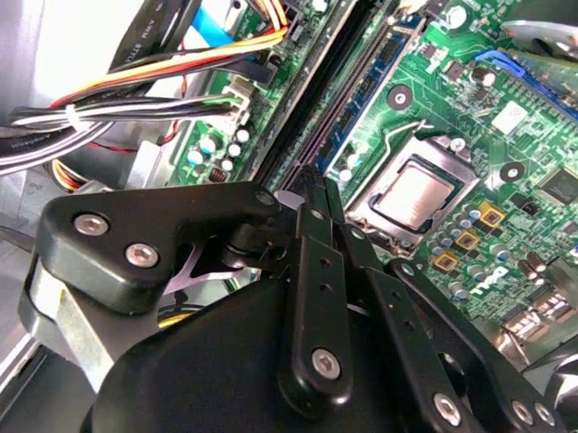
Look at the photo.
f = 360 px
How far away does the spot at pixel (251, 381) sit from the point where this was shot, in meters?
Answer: 0.064 m
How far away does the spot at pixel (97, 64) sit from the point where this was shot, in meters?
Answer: 0.183 m
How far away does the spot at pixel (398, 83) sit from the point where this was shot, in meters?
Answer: 0.166 m
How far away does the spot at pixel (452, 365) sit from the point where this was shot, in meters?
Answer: 0.096 m
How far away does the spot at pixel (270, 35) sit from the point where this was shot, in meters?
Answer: 0.128 m
